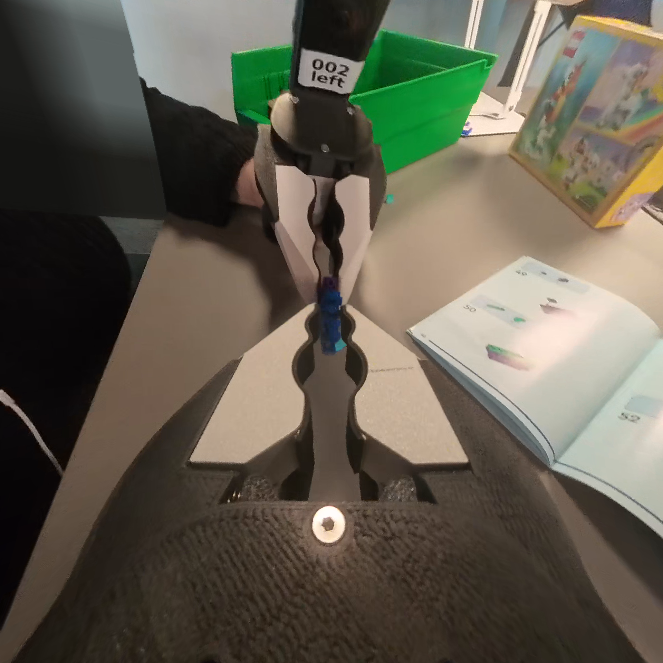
The photo places pixel (492, 151) at a depth of 43.6 cm.
As the crow flies, pixel (492, 151) to pixel (432, 634) is 56.6 cm.
From the lens, pixel (432, 634) is about 3.9 cm away.
